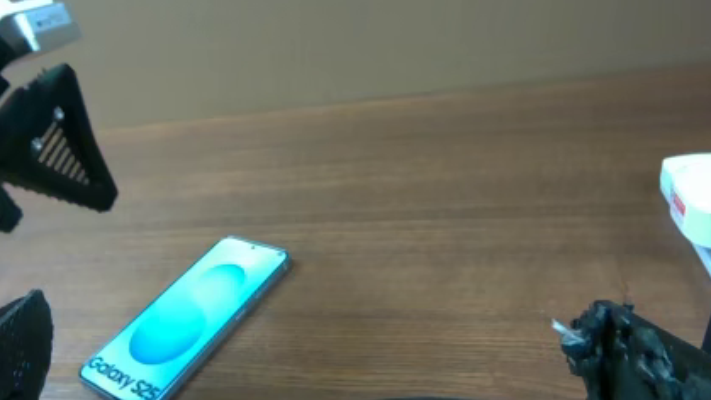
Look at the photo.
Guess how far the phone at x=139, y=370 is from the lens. 32.6 cm
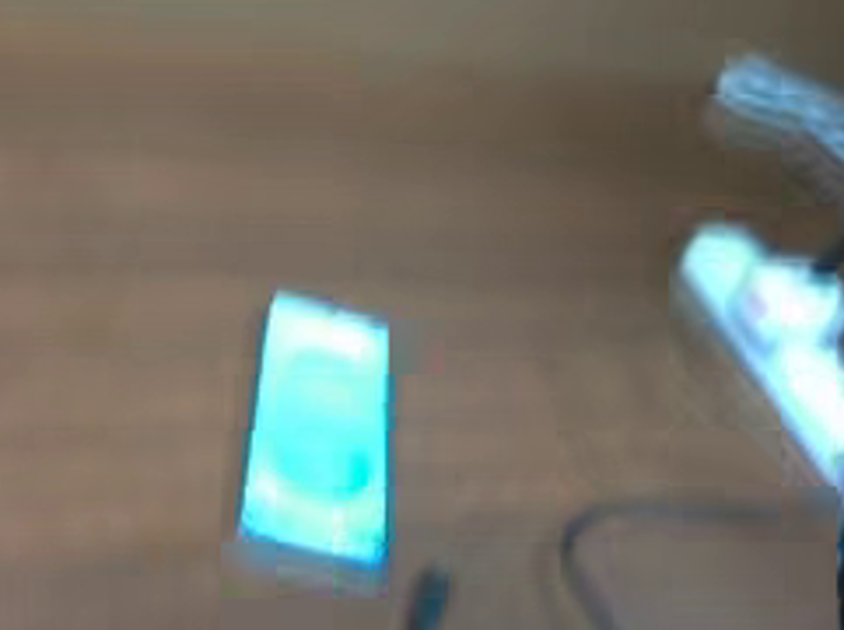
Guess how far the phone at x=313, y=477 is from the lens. 53.1 cm
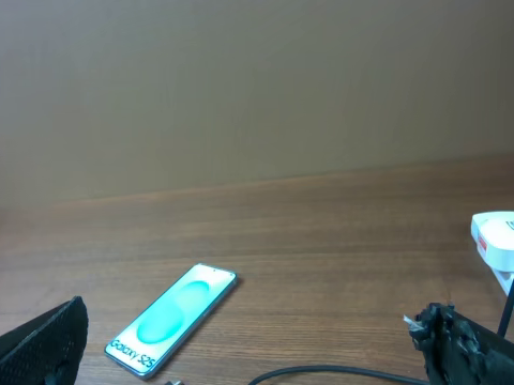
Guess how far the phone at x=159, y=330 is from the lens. 34.3 cm
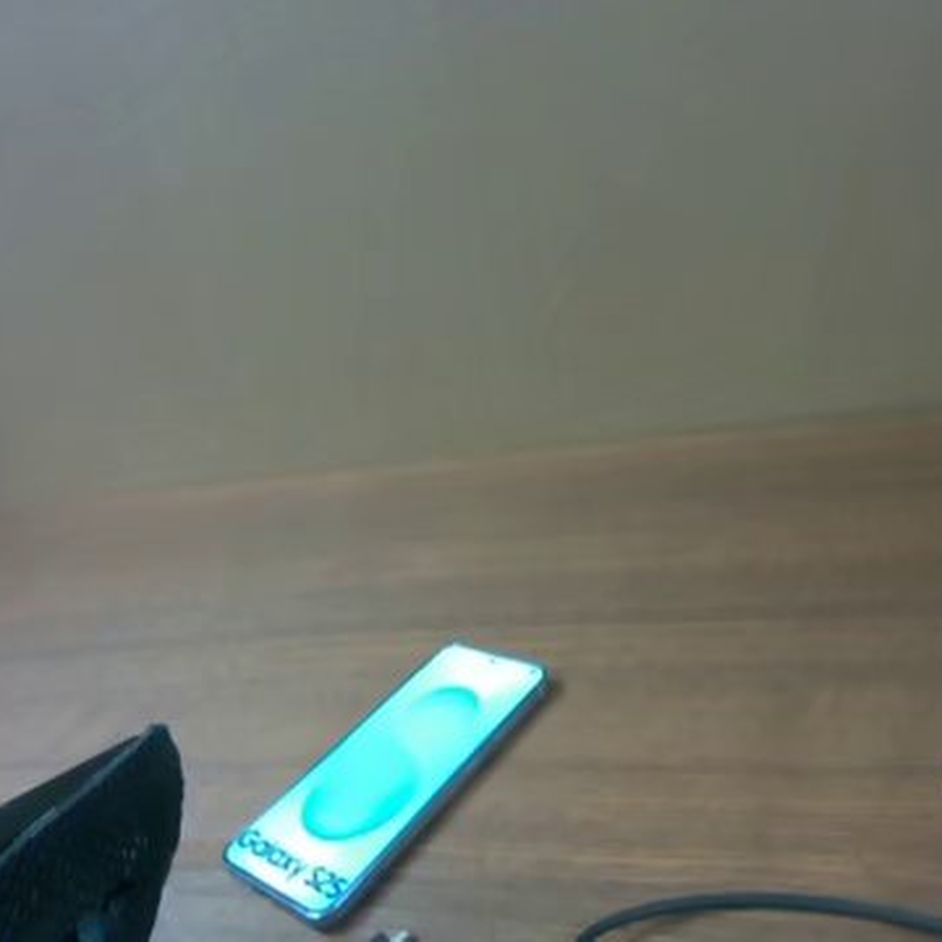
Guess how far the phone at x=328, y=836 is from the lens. 33.4 cm
